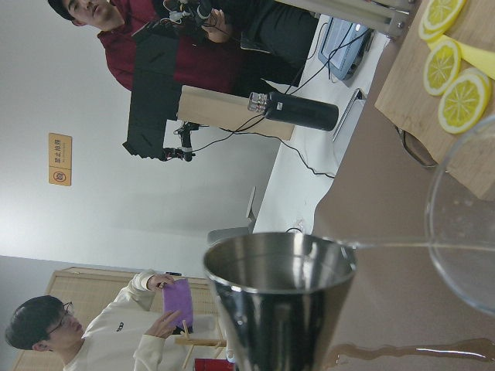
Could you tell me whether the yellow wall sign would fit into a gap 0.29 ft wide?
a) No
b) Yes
a)
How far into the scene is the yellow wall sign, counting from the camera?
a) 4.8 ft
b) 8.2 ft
b)
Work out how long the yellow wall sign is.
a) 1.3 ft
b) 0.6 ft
a)
